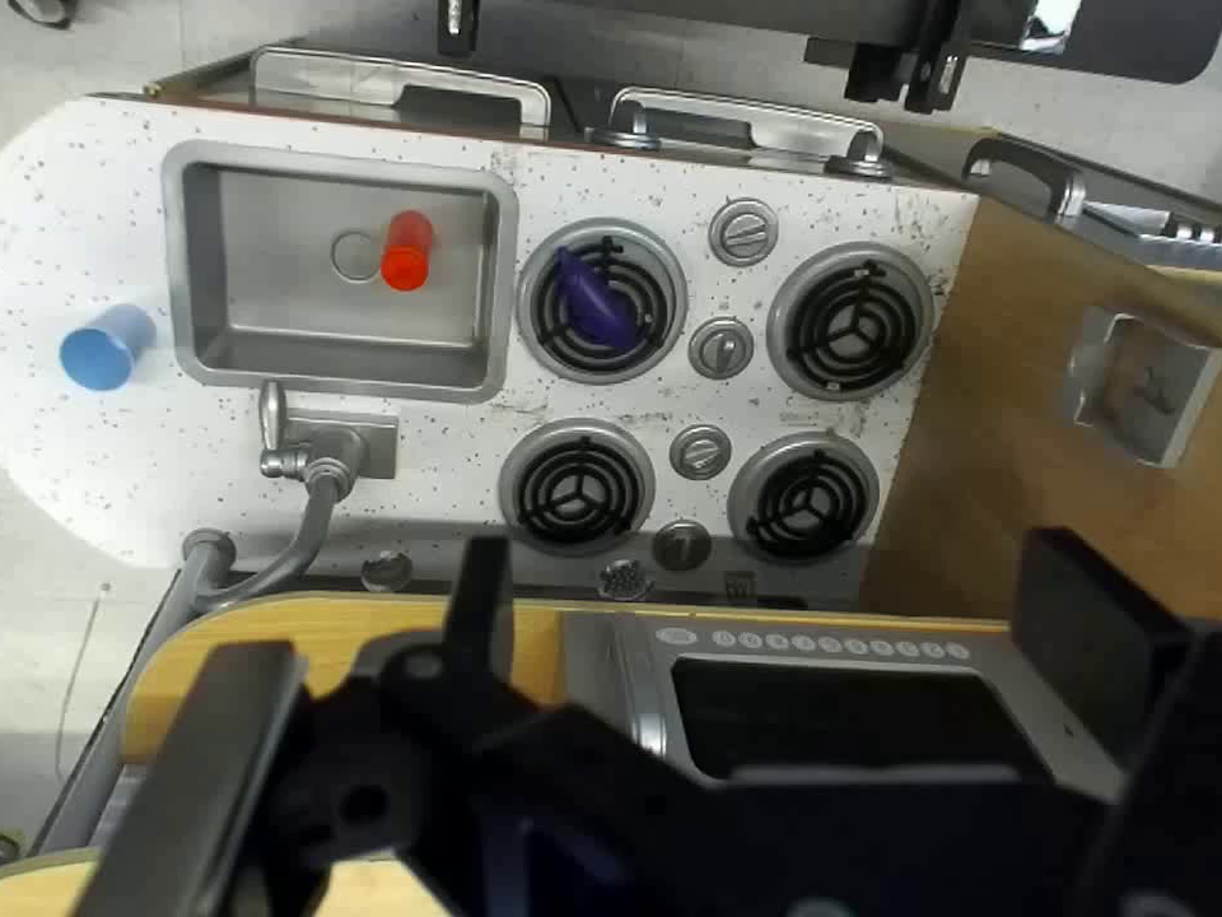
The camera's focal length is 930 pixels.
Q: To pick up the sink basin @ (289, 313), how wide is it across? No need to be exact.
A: 17 centimetres.
